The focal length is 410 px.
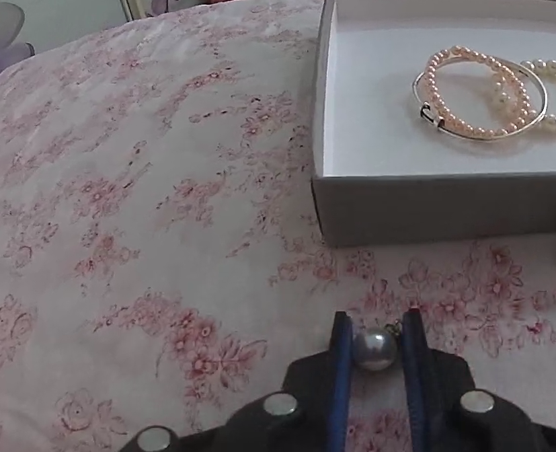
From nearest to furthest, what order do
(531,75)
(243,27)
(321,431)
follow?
(321,431) → (531,75) → (243,27)

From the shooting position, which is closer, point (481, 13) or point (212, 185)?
point (212, 185)

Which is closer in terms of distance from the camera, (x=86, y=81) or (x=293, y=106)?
(x=293, y=106)

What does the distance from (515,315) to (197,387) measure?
0.11 meters

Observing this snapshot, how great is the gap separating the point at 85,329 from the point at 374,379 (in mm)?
114

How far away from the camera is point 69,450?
0.12 meters

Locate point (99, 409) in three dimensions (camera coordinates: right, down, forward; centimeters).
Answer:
(-6.8, 6.4, 13.0)

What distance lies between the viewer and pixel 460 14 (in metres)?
0.25

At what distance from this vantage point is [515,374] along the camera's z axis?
0.11 metres

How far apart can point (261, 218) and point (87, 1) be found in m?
1.32

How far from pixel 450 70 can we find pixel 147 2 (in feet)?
5.14

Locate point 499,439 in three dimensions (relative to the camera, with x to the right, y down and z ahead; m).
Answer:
(0.036, 0.037, 0.057)

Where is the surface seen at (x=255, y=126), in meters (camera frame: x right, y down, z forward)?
(-0.013, -0.051, 0.210)

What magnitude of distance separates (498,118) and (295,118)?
103 mm

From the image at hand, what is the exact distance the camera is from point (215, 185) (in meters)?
0.19

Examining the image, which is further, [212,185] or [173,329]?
[212,185]

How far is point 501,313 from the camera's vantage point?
119 millimetres

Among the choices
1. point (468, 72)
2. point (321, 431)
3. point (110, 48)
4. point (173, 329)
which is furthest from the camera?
point (110, 48)

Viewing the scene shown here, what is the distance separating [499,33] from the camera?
9.10 inches

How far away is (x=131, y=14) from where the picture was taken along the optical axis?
1.33 meters

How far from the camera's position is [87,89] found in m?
0.30

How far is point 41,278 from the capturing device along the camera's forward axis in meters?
0.18

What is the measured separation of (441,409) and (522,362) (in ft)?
0.19
